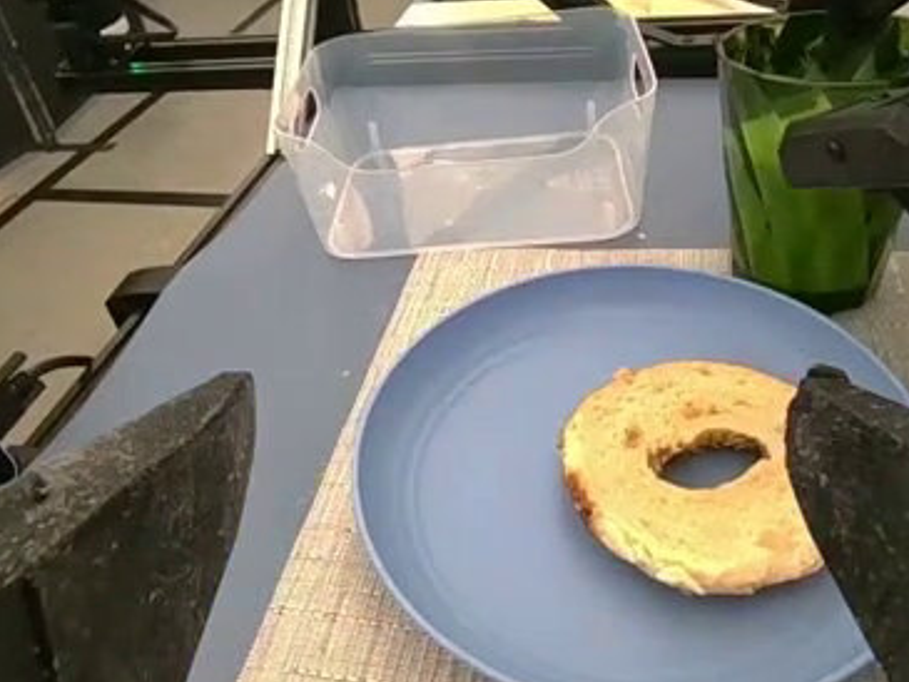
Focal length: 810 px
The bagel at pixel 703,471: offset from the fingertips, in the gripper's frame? 8.2 cm to the right, then 11.1 cm down, then 14.1 cm forward
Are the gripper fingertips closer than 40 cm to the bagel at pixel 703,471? Yes
